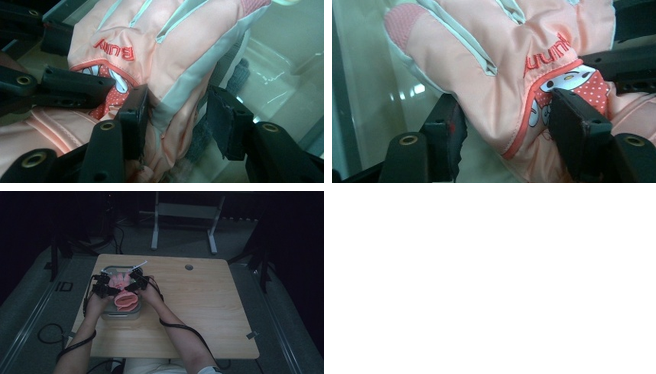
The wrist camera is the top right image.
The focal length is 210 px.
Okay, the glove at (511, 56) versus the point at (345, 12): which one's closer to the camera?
The glove at (511, 56).
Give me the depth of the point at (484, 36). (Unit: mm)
81 mm.
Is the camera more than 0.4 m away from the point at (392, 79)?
No.
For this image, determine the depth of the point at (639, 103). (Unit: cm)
9.0 cm.
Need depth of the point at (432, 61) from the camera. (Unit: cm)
7.9 cm.
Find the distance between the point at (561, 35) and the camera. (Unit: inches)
3.4 in.
